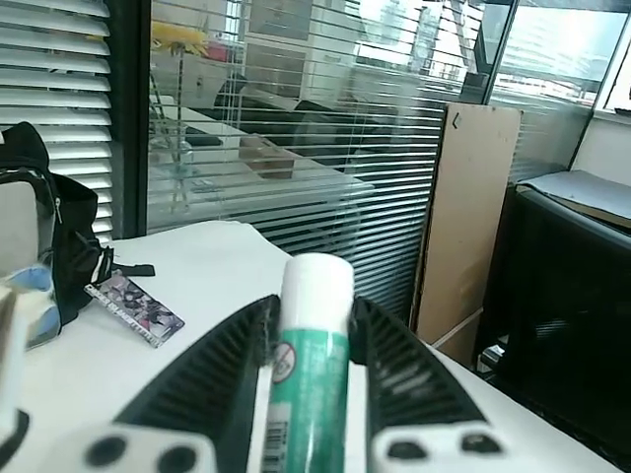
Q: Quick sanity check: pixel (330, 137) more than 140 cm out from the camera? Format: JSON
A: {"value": false}
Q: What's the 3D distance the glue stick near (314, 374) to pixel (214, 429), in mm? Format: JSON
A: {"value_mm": 40}
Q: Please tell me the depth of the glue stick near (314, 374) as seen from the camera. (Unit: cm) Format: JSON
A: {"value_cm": 11.7}
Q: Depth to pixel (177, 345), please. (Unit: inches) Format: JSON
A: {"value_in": 18.0}
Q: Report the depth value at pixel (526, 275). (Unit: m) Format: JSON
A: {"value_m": 0.556}
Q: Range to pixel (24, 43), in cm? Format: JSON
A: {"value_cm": 50.6}
